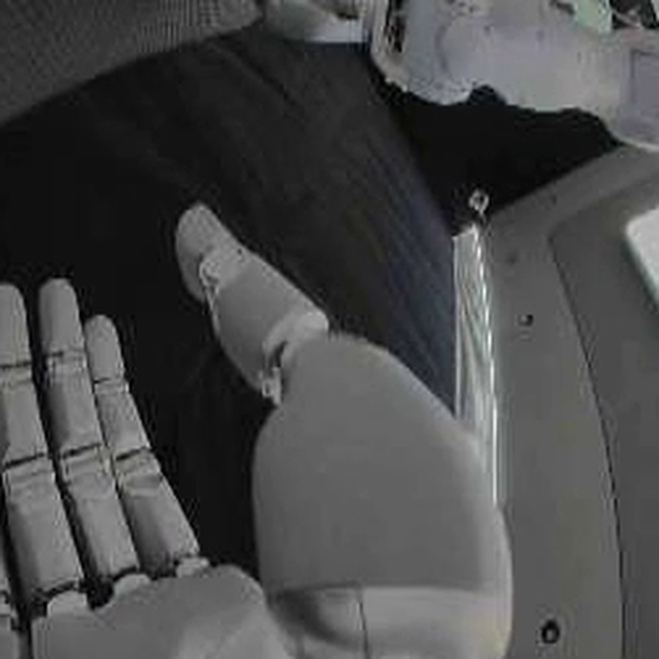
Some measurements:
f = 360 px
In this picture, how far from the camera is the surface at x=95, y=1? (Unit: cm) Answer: Maybe 21.5 cm.
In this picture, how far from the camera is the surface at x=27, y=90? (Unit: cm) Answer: Maybe 21.3 cm.
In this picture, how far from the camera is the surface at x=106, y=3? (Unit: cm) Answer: Maybe 23.2 cm.
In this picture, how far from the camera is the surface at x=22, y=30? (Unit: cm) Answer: Maybe 15.8 cm.
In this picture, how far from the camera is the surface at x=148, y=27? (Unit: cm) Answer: Maybe 33.9 cm.
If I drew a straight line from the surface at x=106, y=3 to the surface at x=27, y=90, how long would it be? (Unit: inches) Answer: The distance is about 3.9 in.
